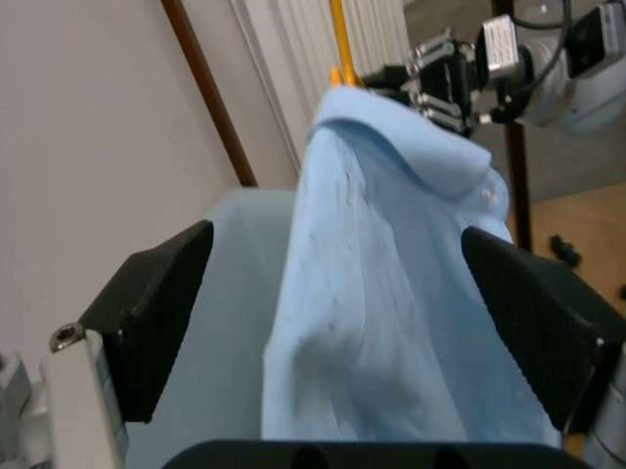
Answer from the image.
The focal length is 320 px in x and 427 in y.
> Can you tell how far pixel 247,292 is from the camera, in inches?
33.6
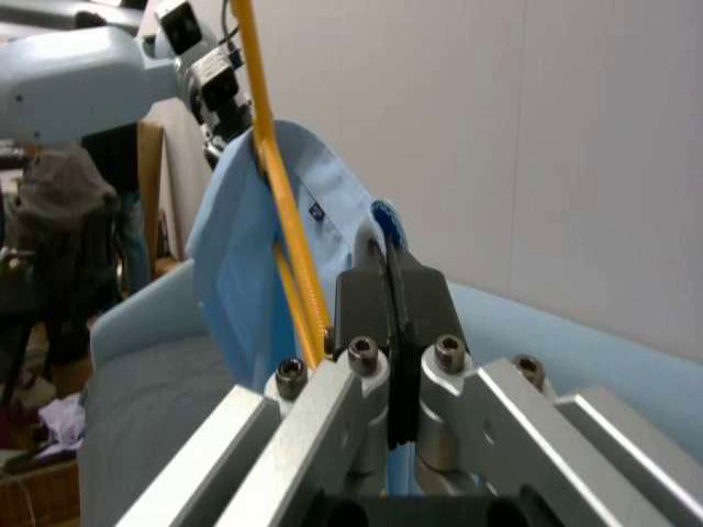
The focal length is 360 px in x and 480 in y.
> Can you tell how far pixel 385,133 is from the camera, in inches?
33.1
